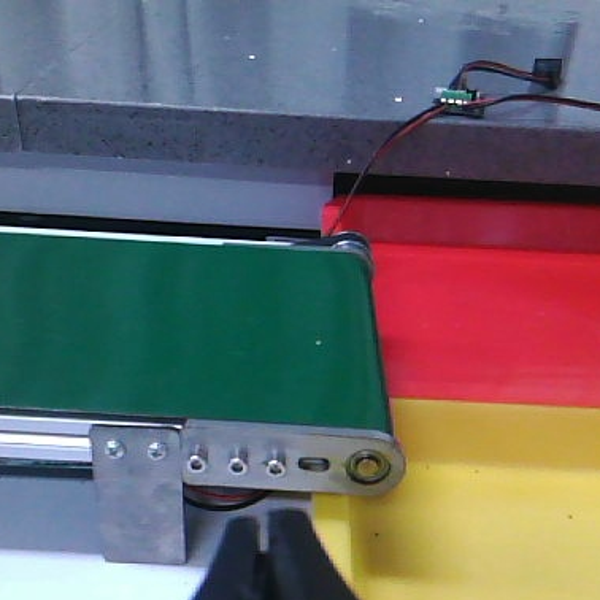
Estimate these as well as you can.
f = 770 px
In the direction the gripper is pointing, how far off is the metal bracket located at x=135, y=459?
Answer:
16.3 cm.
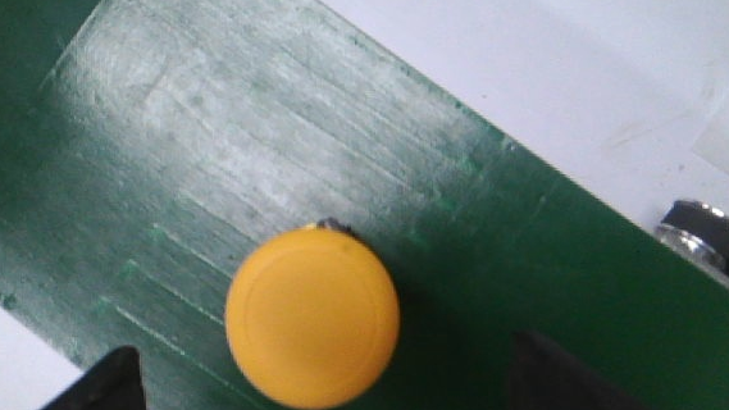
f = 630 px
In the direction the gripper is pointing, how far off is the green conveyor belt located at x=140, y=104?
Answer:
10.7 cm.
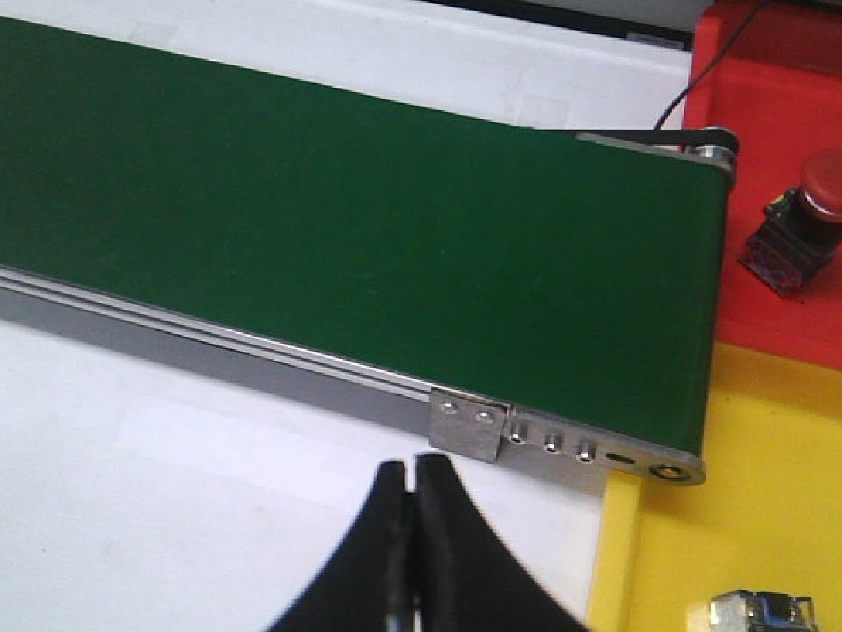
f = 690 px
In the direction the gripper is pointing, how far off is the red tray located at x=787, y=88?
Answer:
37.2 cm.
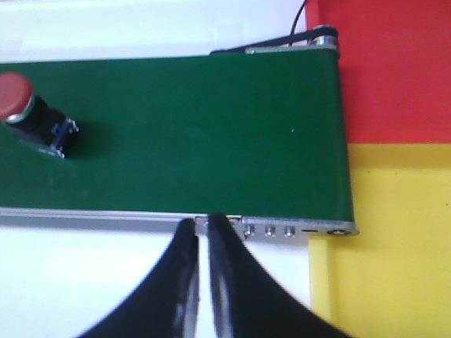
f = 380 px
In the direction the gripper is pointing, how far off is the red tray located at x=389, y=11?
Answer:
32.5 cm.
